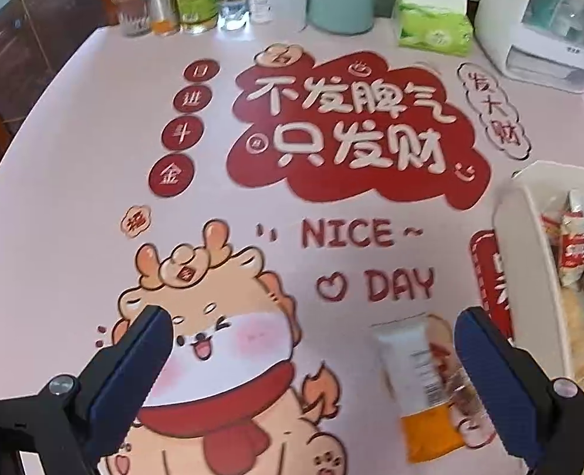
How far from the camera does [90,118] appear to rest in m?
0.438

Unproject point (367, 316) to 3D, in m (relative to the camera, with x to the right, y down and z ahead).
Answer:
(0.066, 0.070, 0.310)

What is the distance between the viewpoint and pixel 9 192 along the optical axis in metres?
0.376

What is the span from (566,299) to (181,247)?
37.9cm

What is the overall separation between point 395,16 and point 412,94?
0.617ft

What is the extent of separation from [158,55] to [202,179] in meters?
0.290

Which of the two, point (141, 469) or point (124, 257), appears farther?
point (124, 257)

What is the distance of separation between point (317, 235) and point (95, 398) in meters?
0.293

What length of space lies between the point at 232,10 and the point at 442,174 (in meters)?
0.441

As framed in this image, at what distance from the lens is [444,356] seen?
290 mm

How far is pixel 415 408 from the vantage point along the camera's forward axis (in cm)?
25.0

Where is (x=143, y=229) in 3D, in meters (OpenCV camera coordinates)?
(-0.153, -0.007, 0.351)

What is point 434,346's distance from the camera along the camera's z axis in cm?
29.5

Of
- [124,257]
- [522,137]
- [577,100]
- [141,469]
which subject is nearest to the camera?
[141,469]

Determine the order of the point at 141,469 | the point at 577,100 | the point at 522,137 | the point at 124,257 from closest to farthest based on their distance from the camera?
1. the point at 141,469
2. the point at 124,257
3. the point at 522,137
4. the point at 577,100

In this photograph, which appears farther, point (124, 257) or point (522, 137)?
point (522, 137)

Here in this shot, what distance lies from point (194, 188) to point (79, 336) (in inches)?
7.74

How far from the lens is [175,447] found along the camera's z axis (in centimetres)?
25.2

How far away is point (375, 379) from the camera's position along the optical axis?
28.3 cm

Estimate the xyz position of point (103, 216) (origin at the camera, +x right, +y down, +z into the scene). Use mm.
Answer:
(-207, -20, 358)

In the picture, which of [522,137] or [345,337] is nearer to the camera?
[345,337]

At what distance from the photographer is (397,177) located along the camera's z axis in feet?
1.263

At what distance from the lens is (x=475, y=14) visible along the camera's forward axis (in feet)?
1.693
